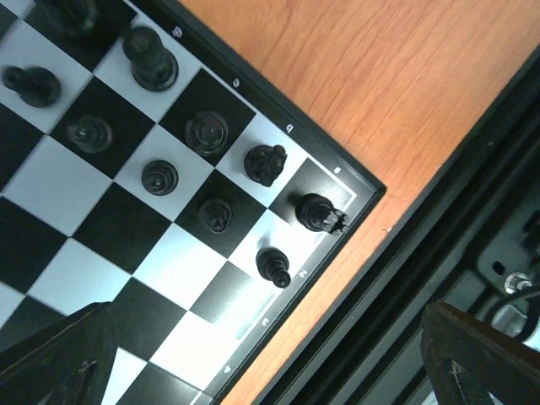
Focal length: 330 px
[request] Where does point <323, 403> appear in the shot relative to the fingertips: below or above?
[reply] below
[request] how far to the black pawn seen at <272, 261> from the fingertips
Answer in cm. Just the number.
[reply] 6.3
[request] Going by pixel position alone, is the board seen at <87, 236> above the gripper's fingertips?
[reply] yes
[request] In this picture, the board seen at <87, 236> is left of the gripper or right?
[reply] left
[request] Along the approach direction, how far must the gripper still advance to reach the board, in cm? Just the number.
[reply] 5.4
